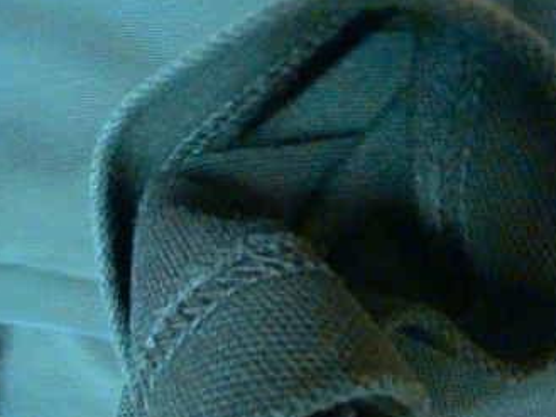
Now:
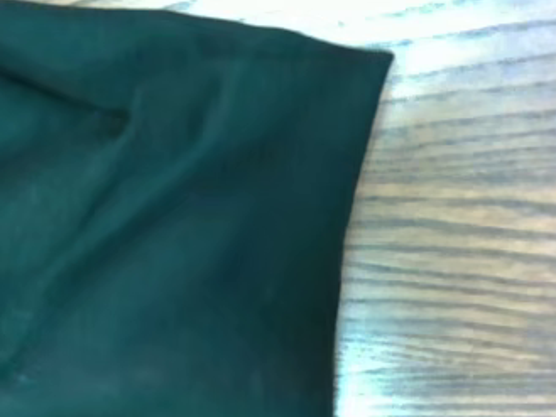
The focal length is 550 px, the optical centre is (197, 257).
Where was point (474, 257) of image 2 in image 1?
out of view
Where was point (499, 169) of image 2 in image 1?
out of view
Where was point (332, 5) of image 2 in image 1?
out of view
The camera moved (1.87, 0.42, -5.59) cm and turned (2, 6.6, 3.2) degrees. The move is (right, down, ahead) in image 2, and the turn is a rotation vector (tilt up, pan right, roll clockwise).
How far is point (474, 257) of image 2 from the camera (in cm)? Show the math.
Same point in image 1: out of view, so can't triangulate
Estimated depth ≈ 19.2 cm
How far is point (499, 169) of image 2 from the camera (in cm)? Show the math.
Same point in image 1: out of view, so can't triangulate
Estimated depth ≈ 18.1 cm
